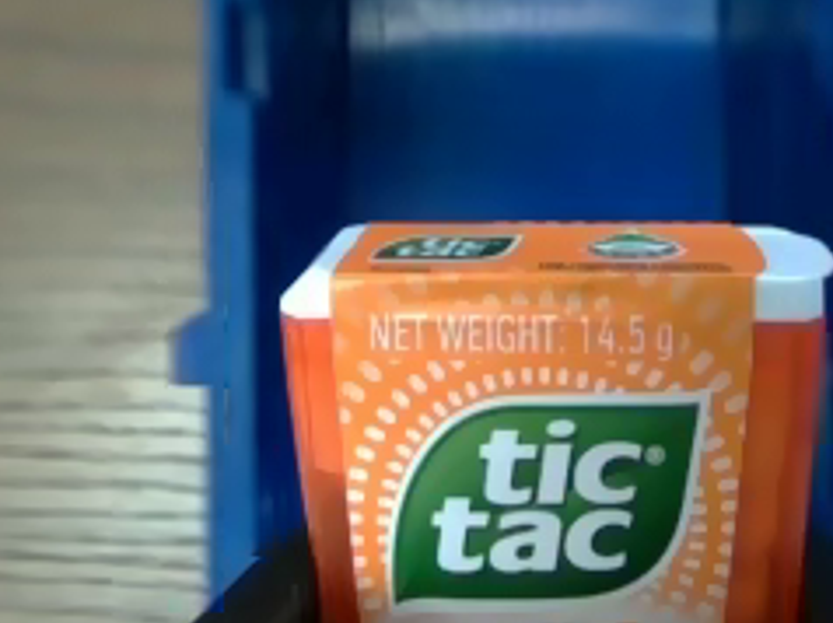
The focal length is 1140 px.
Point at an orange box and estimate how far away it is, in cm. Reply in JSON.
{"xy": [554, 372], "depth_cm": 7.6}
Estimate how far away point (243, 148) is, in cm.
16.1
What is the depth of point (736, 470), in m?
0.08
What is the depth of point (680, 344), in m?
0.08
